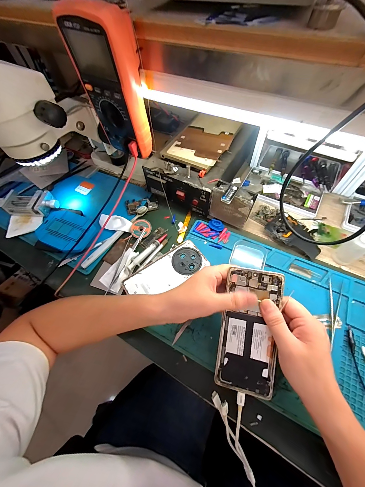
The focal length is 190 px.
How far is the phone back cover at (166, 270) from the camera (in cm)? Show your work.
Edges: (126, 294), (198, 248)
True size parallel to the image plane ~ 16.3 cm
Size in pixels = sqrt((198 - 126)**2 + (294 - 248)**2) = 85 px
Distance = focal length * true size / size in pixels = 190 * 16.3 / 85 = 36.4 cm
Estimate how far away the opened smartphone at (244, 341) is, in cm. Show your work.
Edges: (257, 269), (241, 393)
True size parallel to the image plane ~ 17.1 cm
Size in pixels = sqrt((257 - 241)**2 + (393 - 269)**2) = 125 px
Distance = focal length * true size / size in pixels = 190 * 17.1 / 125 = 26.0 cm
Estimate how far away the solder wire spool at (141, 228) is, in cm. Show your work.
Edges: (130, 228), (151, 228)
True size parallel to the image plane ~ 4.7 cm
Size in pixels = 151 - 130 = 21 px
Distance = focal length * true size / size in pixels = 190 * 4.7 / 21 = 42.5 cm
